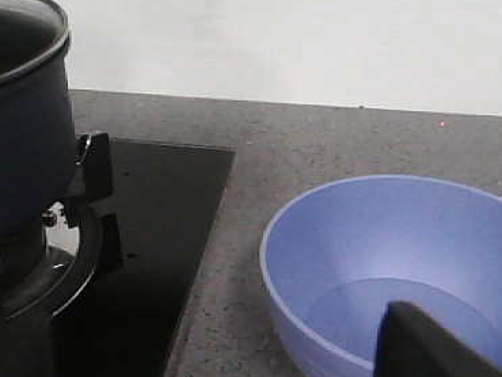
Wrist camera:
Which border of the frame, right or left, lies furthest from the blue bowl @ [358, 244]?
Left.

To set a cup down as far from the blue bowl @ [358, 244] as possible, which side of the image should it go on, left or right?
Left.

